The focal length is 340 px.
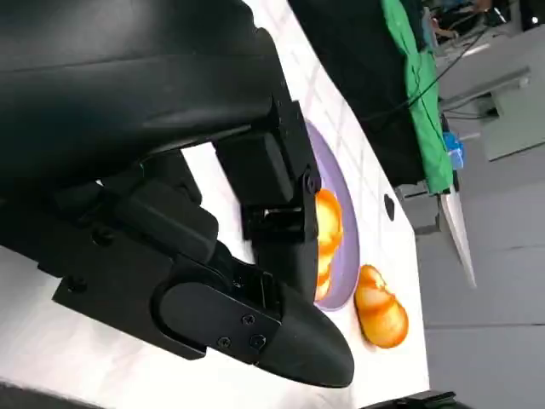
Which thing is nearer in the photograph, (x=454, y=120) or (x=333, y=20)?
(x=333, y=20)

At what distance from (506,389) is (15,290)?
1.731 meters

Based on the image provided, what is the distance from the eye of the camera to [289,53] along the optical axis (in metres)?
0.438

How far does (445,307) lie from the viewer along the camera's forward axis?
5.365 feet

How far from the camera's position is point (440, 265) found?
1.746m

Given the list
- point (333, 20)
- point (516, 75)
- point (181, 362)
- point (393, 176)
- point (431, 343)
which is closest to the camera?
point (181, 362)

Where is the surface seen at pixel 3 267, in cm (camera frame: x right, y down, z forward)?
(-10.3, 2.3, 12.5)

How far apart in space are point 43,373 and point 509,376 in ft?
5.632

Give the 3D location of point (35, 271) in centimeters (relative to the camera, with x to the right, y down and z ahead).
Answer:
(-9.7, 2.7, 13.3)

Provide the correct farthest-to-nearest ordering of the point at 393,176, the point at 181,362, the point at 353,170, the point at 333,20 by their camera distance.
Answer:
the point at 393,176
the point at 333,20
the point at 353,170
the point at 181,362

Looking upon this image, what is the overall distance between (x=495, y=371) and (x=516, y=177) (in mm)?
972

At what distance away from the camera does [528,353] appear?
1343 millimetres

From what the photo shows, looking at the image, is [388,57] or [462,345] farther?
[462,345]

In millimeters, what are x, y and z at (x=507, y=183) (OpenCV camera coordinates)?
(1208, -116, 1744)

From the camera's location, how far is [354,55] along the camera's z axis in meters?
0.724

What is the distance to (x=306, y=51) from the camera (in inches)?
19.66

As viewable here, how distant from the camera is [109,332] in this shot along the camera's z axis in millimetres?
152

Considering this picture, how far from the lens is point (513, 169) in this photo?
1.760 metres

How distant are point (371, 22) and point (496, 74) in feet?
3.032

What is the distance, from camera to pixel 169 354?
17.4 cm

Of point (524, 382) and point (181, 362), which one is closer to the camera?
point (181, 362)

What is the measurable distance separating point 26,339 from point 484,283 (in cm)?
183.2

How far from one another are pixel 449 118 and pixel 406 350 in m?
1.142
